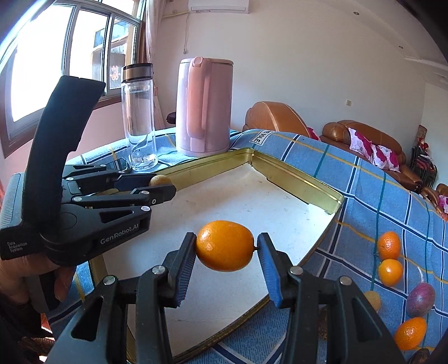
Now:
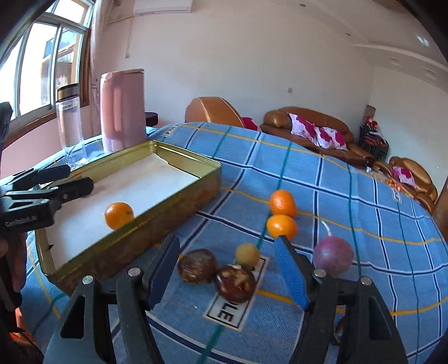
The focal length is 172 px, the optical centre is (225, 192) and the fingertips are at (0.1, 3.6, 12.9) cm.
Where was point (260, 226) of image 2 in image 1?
[370, 268]
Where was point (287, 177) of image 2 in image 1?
[383, 211]
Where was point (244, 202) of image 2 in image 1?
[354, 238]
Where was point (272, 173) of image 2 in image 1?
[371, 206]
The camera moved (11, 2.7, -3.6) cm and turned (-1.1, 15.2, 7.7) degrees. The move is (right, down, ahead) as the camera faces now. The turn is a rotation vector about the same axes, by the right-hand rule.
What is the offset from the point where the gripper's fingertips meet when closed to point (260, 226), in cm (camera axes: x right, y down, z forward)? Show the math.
In image 1: (370, 268)
Lens distortion: too large to triangulate
Estimated depth ≈ 23.4 cm
Right of the camera = (x − centre x) × depth / focal length = (260 − 225) × 23.4 / 172 = 4.8 cm
Down from the camera = (y − centre y) × depth / focal length = (226 − 192) × 23.4 / 172 = 4.6 cm
Offset = (right, down, depth) − fingertips = (4.8, 4.6, 23.4) − (0.1, 3.6, 12.9) = (4.7, 1.0, 10.5) cm
Between the fingers? no
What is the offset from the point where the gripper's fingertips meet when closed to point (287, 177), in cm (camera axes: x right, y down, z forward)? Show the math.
In image 1: (383, 211)
Lens distortion: too large to triangulate
Estimated depth ≈ 33.1 cm
Right of the camera ≈ 12.3 cm
Down from the camera ≈ -3.2 cm
Offset = (right, down, depth) − fingertips = (12.3, -3.2, 33.1) − (0.1, 3.6, 12.9) = (12.2, -6.8, 20.2) cm
Between the fingers? no
